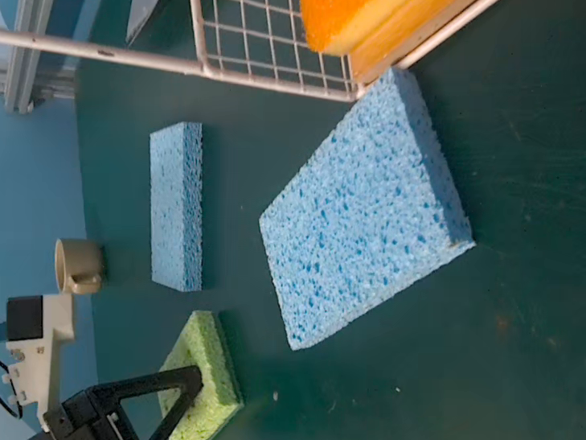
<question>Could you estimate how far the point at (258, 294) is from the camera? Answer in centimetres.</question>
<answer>about 34.7 centimetres</answer>
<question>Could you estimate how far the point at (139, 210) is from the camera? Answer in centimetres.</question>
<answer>about 55.5 centimetres</answer>
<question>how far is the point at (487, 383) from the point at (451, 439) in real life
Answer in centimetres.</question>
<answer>about 3.0 centimetres</answer>
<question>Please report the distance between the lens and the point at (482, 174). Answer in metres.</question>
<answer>about 0.208 metres</answer>
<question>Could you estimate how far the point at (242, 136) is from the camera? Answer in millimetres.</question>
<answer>about 366 millimetres</answer>
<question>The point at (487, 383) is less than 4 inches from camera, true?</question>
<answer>no</answer>
